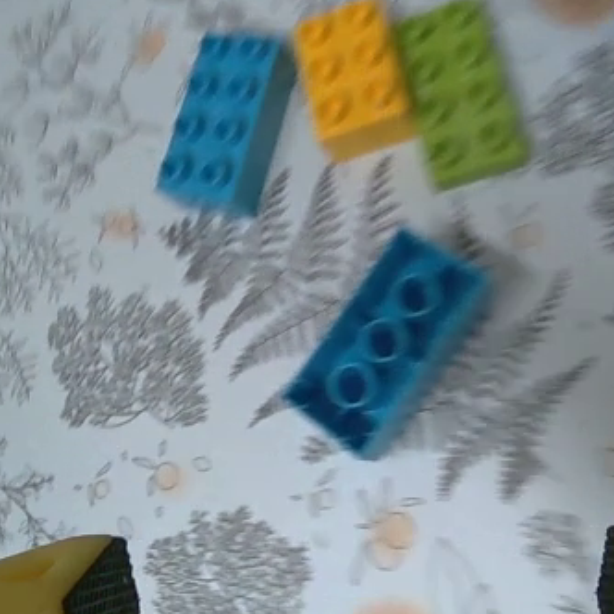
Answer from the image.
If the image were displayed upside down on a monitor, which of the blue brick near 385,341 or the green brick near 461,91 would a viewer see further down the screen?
the green brick
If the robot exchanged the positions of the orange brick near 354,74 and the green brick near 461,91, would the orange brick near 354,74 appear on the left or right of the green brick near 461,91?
right
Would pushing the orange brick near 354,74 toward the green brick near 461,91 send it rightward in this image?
yes
